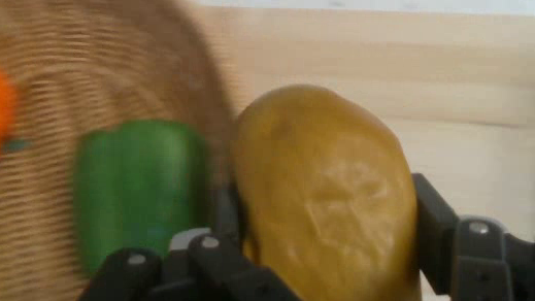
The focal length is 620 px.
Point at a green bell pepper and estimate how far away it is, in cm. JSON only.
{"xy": [140, 185], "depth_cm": 30.6}
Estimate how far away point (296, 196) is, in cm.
15.6
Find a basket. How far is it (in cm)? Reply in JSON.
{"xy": [31, 294], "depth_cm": 35.4}
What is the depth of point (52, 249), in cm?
36.1
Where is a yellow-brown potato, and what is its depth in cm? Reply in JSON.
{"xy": [326, 194], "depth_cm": 15.5}
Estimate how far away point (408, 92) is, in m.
0.361
